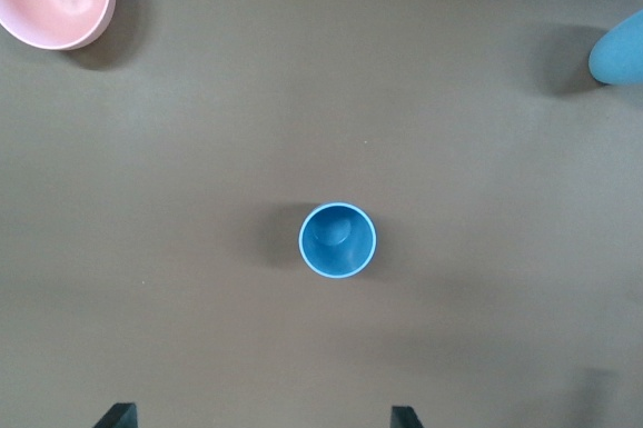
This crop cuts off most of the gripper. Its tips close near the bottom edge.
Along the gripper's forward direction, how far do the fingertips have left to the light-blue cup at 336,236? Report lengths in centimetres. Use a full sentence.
Along where the gripper points, the separation between its tips and the light-blue cup at 336,236 is 38.8 centimetres.
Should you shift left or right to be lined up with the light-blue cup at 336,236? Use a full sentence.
To bring the tool in line with the light-blue cup at 336,236, nudge it right.
